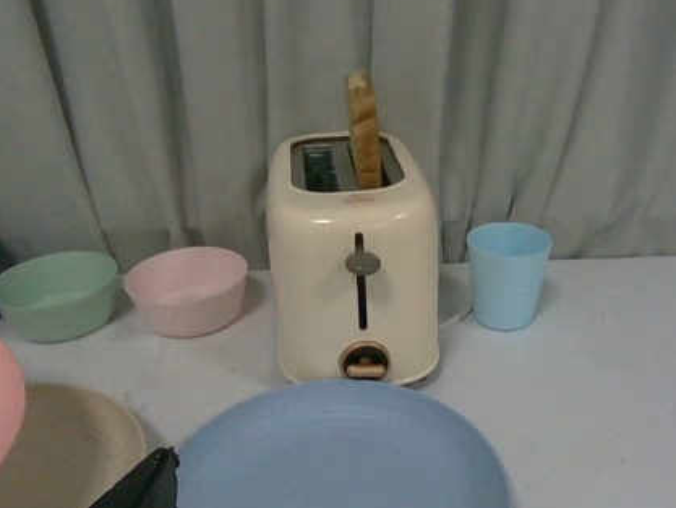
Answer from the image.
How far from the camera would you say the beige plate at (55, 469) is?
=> 461 mm.
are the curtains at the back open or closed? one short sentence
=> The curtains are closed.
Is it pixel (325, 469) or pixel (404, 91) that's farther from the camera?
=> Pixel (404, 91).
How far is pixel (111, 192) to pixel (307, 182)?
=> 265 mm.
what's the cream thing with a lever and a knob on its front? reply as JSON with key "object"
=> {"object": "toaster"}
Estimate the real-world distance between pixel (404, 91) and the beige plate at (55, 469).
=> 434 mm.
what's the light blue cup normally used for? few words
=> holding drinks
